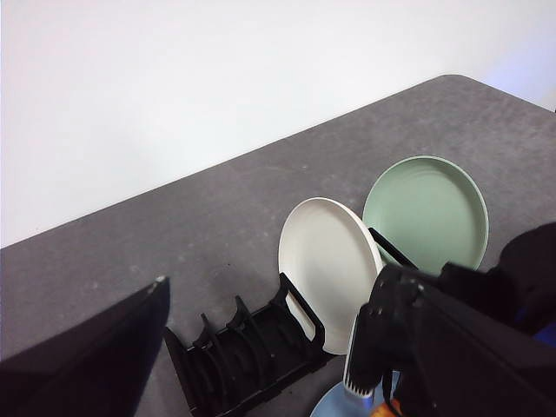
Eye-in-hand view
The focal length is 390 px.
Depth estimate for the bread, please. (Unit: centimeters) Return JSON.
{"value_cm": null}
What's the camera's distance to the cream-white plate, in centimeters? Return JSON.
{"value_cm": 53.8}
